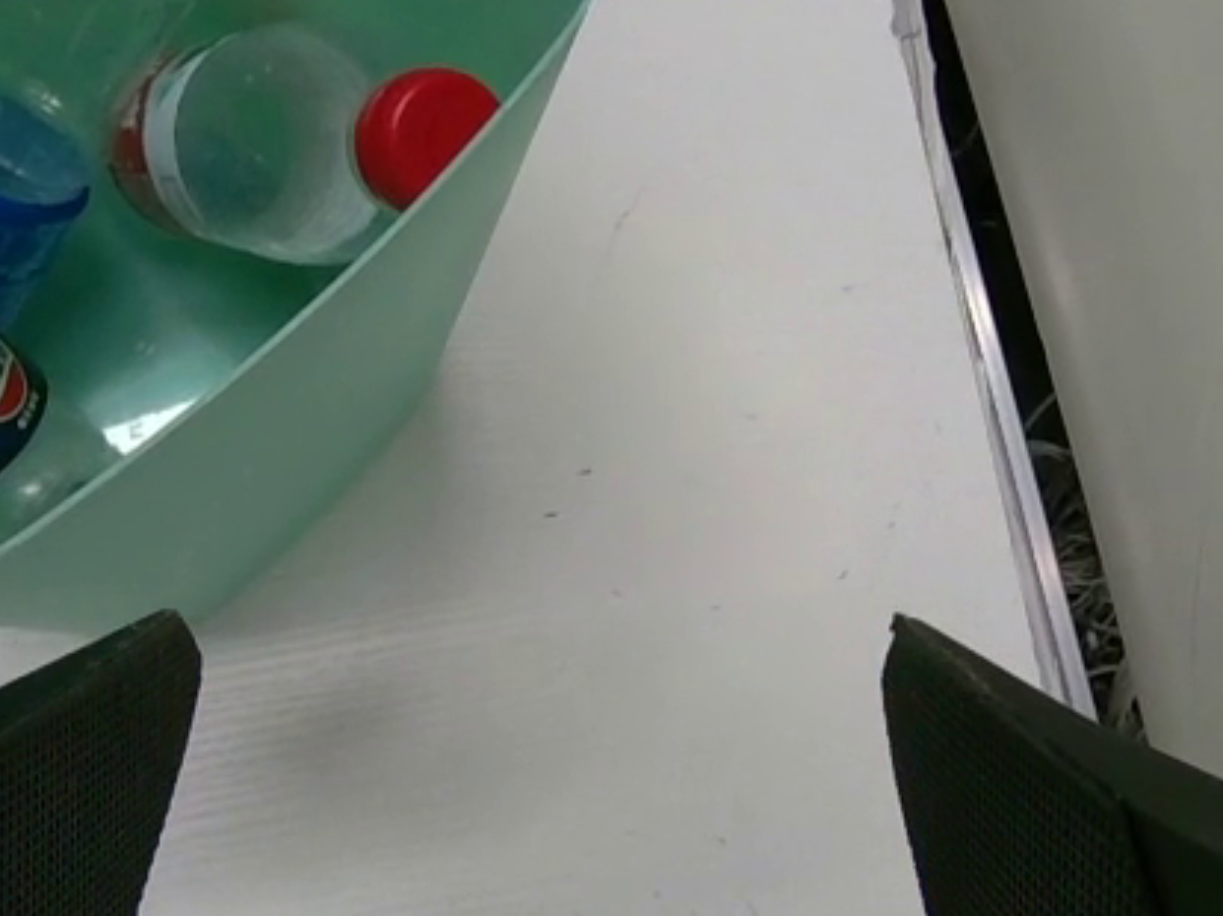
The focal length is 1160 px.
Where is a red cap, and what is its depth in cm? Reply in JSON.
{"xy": [426, 131], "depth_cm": 23.4}
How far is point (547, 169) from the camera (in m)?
0.470
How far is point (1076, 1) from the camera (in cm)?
49.0
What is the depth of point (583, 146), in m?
0.476
